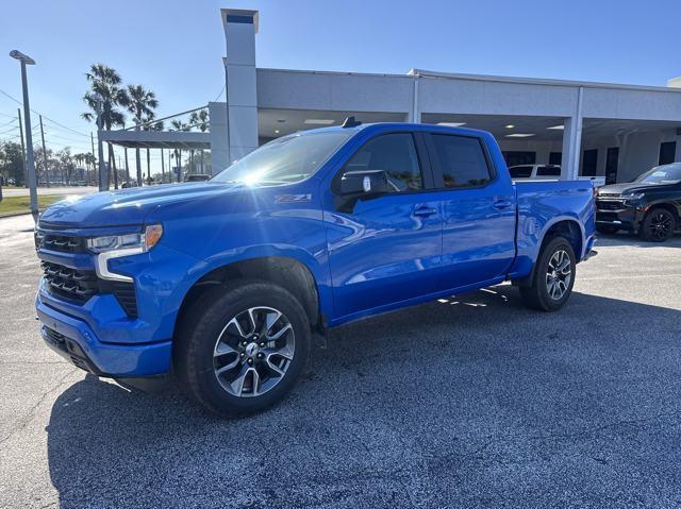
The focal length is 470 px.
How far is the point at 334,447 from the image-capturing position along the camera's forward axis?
111 inches

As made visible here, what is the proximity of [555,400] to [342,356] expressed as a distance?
177 centimetres

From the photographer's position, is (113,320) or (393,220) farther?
(393,220)

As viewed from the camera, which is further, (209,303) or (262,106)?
(262,106)

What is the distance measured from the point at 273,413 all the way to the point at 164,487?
2.93ft

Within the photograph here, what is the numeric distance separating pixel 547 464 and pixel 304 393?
1.69 metres

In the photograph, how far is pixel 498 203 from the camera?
15.2 ft

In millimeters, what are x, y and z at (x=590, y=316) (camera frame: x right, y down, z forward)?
(2860, 707, 5398)

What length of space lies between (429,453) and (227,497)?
116 cm

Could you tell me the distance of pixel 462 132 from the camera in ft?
15.2

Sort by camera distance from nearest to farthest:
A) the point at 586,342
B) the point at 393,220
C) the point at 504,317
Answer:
the point at 393,220 < the point at 586,342 < the point at 504,317

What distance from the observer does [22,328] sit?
509 centimetres

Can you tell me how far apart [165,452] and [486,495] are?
1835 millimetres

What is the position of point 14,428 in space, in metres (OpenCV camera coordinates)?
(-2.12, 1.14, 3.07)

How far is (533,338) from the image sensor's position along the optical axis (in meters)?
4.66

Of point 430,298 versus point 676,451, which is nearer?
point 676,451

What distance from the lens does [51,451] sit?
2812 millimetres

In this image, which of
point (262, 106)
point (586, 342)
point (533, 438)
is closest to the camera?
point (533, 438)

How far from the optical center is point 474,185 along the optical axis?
4504 mm

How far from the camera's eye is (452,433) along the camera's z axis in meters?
2.97

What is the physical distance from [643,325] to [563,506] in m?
3.52

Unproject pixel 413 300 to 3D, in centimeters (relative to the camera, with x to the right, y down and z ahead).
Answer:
(64, 40, 412)

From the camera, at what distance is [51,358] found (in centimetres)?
422
